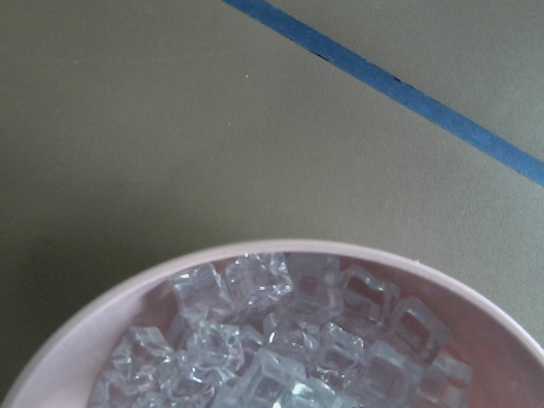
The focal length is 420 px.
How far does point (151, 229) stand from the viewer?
221 mm

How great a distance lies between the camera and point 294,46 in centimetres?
21.0

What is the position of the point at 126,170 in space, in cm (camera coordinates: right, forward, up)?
(-7.5, 21.8, 1.7)

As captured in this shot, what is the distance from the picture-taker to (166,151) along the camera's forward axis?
8.52 inches

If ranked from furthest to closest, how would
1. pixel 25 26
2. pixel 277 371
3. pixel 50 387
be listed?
pixel 25 26 > pixel 277 371 > pixel 50 387

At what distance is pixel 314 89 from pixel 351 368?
13.1cm

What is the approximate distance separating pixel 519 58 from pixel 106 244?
0.753 ft

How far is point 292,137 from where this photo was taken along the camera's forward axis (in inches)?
8.47

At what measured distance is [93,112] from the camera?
214 mm

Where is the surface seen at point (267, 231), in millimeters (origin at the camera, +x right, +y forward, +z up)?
(-2, 221, -14)

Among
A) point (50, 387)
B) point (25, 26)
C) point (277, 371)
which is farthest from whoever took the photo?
point (25, 26)

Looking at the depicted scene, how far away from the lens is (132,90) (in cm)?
21.3

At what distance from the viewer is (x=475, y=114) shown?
0.699 feet

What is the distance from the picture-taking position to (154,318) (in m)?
0.179

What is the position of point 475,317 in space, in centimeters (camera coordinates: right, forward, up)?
(6.7, 14.0, -3.8)

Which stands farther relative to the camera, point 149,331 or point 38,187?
point 38,187

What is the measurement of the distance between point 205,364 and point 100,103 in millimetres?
137

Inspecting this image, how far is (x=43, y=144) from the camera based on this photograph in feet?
0.709

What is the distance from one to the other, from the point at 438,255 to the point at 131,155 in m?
0.167

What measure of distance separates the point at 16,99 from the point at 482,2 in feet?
0.774

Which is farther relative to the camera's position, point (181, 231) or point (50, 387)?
point (181, 231)

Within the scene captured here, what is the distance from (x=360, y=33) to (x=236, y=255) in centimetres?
14.1

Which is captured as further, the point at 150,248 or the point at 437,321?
the point at 150,248
